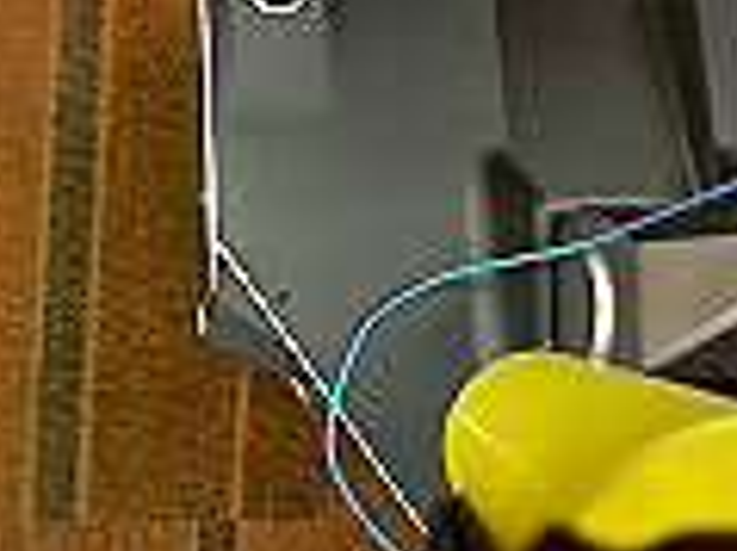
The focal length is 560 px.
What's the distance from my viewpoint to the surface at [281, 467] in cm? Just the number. 72.2
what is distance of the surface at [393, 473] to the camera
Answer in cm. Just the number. 40.3
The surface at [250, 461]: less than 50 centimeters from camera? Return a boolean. false
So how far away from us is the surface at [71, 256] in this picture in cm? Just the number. 66.3
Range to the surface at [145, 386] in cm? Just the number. 68.5
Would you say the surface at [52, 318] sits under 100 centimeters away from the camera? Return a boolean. true
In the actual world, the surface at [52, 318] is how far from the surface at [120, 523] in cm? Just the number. 26.2
